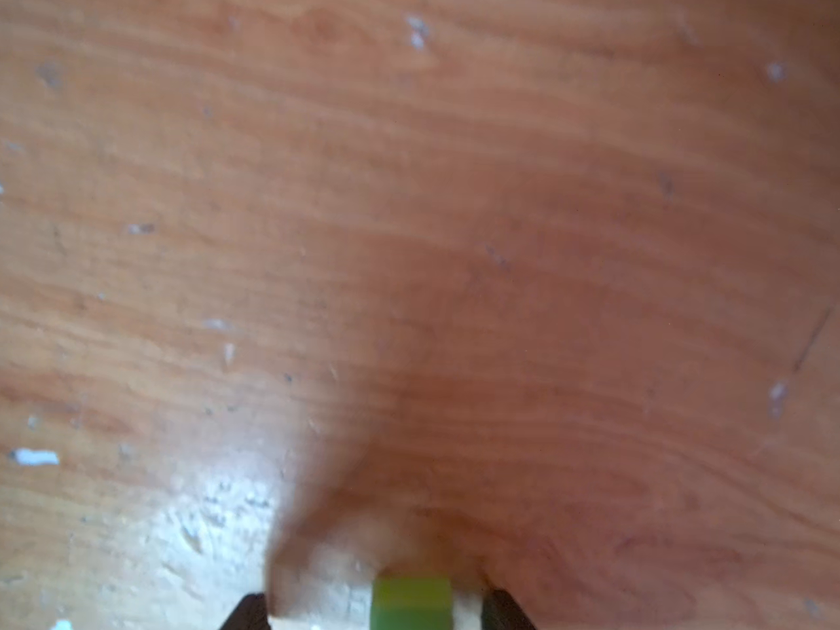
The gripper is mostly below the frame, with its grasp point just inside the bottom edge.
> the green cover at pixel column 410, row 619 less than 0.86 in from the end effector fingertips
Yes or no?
yes
